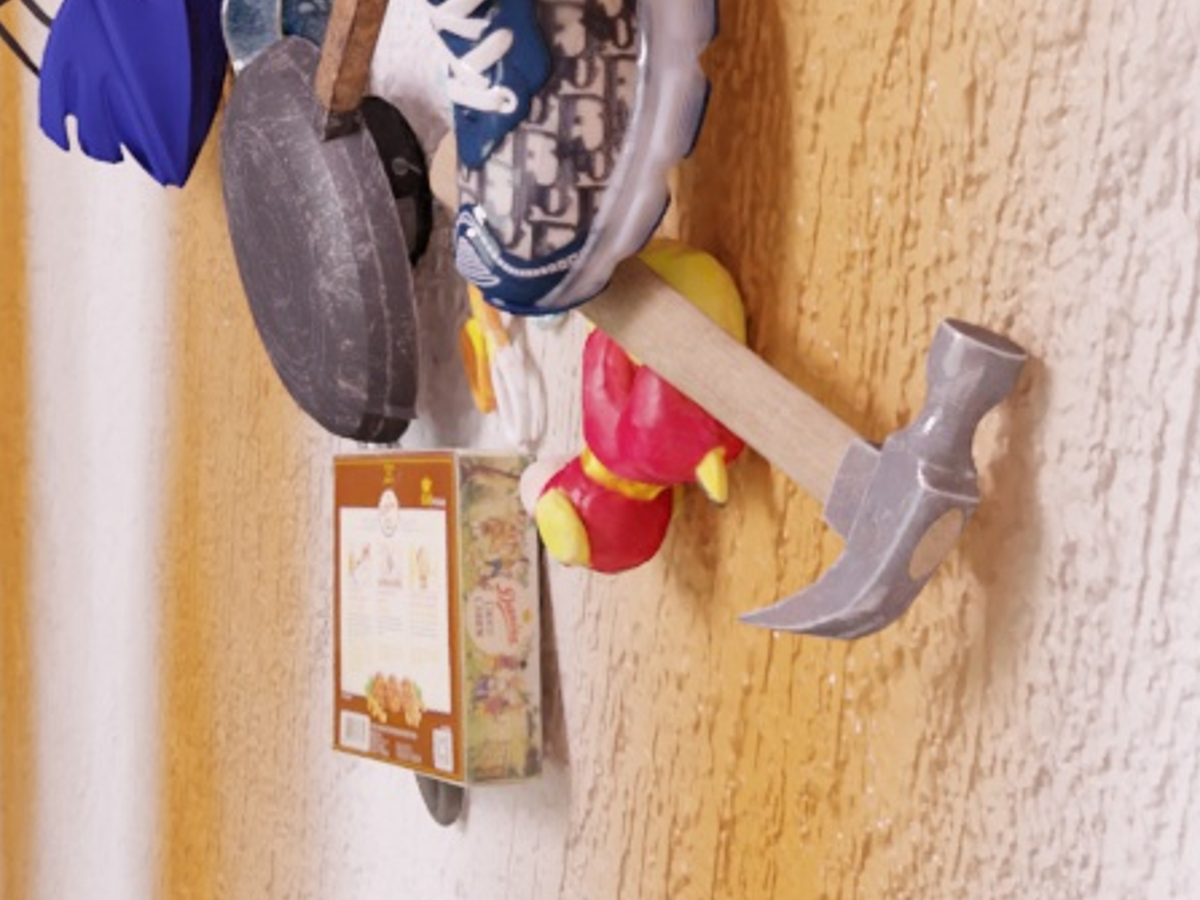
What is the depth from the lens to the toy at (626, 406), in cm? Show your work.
Opposite edges: (705, 250), (600, 572)
Physical span parallel to the image plane ≈ 12.5 cm
Apparent span = sqrt((705 - 600)^2 + (572 - 250)^2) = 339 px
Focal length ≈ 2460 px
Depth = focal length * physical span / apparent span = 2460 * 12.5 / 339 = 90.7 cm
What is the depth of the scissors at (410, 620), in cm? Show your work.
Opposite edges: (417, 466), (439, 826)
Physical span parallel to the image plane ≈ 17.9 cm
Apparent span = sqrt((439 - 417)^2 + (826 - 466)^2) = 361 px
Depth = focal length * physical span / apparent span = 2460 * 17.9 / 361 = 122.0 cm
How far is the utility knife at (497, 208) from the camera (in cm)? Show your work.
Opposite edges: (510, 58), (520, 316)
Physical span parallel to the image plane ≈ 11.5 cm
Apparent span = sqrt((520 - 510)^2 + (316 - 58)^2) = 258 px
Depth = focal length * physical span / apparent span = 2460 * 11.5 / 258 = 109.7 cm
